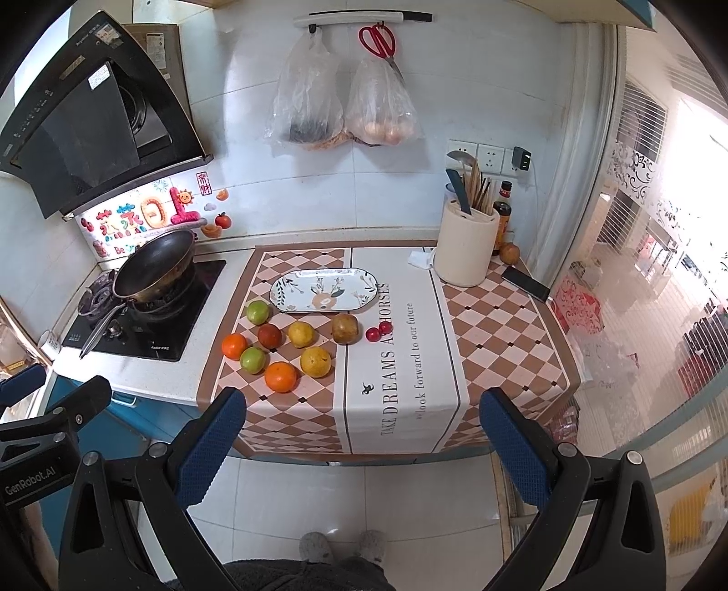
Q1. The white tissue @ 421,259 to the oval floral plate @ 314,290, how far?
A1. 12.6 inches

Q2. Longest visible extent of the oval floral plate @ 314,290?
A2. 11.0 inches

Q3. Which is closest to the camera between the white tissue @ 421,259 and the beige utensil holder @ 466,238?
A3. the beige utensil holder

